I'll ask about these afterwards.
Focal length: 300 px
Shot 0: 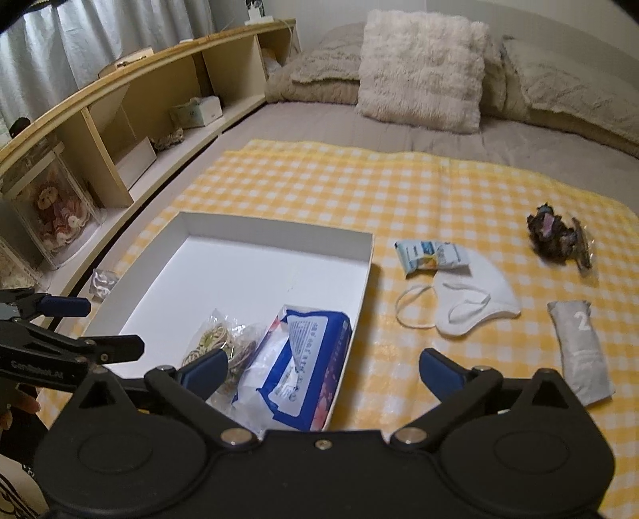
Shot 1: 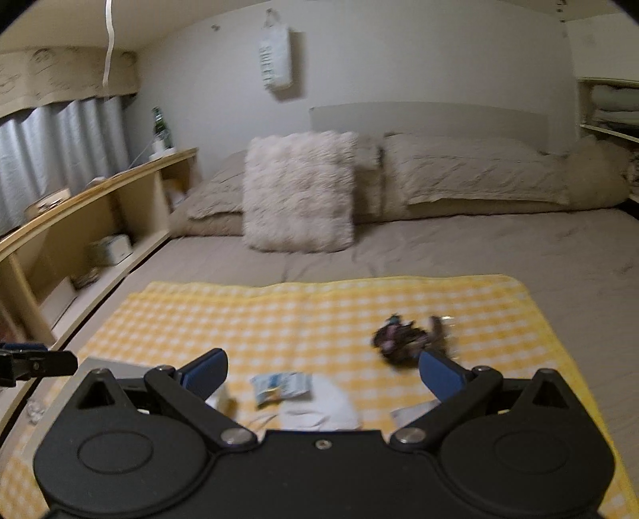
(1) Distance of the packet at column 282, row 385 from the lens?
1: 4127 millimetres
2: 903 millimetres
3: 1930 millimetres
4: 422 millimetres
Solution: 4
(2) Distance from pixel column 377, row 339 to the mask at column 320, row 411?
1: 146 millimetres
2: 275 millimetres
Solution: 1
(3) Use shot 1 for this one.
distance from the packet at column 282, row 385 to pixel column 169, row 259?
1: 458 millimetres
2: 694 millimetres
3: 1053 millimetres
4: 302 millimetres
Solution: 2
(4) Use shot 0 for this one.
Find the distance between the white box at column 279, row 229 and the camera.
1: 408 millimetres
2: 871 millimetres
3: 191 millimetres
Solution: 1
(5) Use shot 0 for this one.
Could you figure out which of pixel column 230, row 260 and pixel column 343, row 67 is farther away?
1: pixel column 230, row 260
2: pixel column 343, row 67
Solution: 2
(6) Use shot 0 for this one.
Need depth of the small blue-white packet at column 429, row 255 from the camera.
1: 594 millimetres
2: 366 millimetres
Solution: 2
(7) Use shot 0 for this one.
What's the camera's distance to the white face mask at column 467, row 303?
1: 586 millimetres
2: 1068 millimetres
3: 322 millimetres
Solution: 3
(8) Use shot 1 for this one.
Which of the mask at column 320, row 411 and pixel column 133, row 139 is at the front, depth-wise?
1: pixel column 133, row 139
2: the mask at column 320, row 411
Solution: 2
